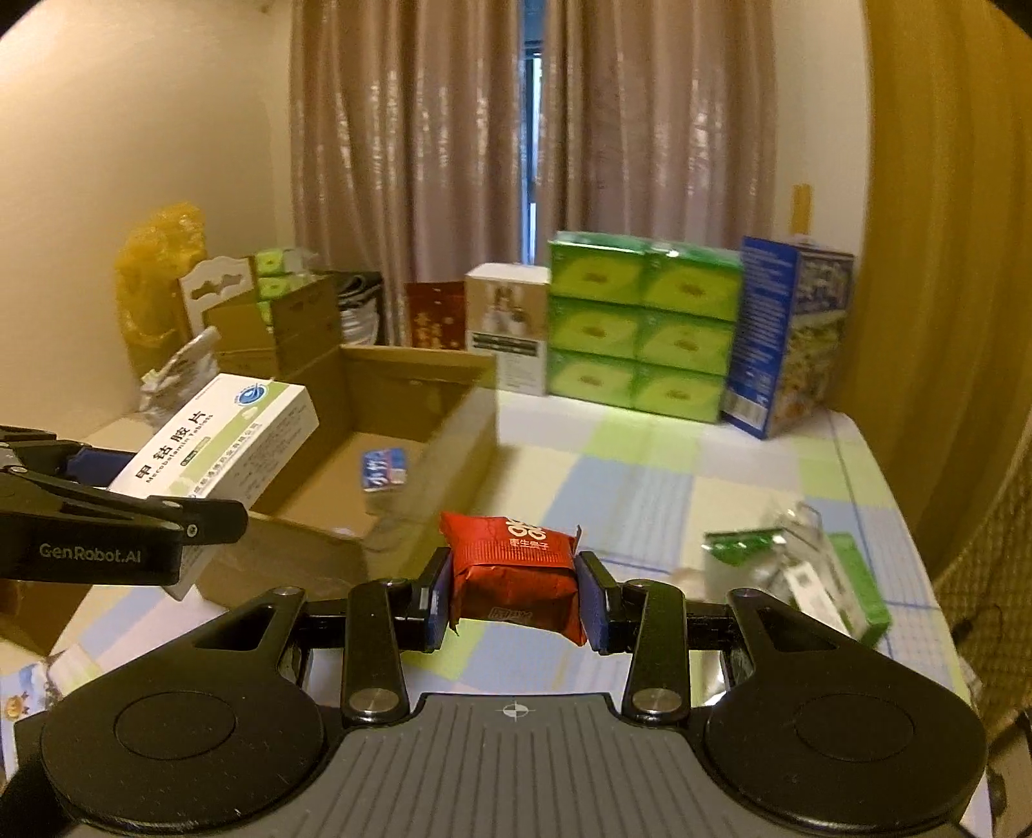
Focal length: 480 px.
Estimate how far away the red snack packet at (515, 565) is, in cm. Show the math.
True size ≈ 2.8 cm
Edges: (505, 622), (523, 523)
Size in the image = √((523 - 505)² + (622 - 523)²) = 101 px
Distance from the camera = focal length · true size / size in the image = 480 · 2.8 / 101 = 13.3 cm
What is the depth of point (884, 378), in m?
0.64
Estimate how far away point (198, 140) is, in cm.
122.7
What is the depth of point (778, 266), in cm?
51.5
